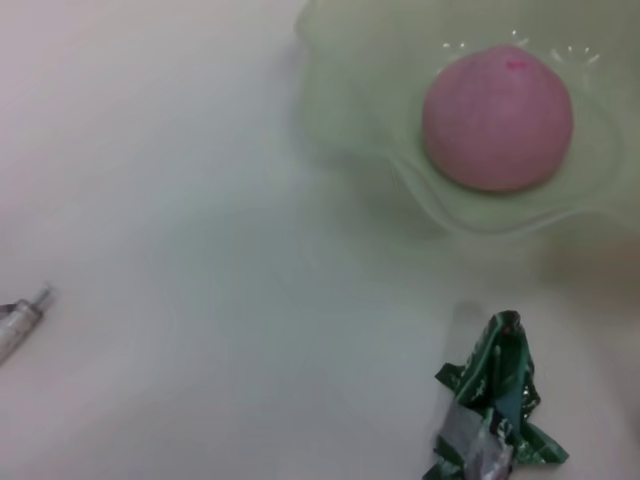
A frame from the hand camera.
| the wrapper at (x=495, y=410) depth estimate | 203 millimeters. |
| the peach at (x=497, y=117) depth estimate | 250 millimeters. |
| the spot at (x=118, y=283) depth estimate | 259 millimeters. |
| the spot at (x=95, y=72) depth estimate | 346 millimeters. |
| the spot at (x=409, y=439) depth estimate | 215 millimeters. |
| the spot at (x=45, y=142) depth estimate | 313 millimeters. |
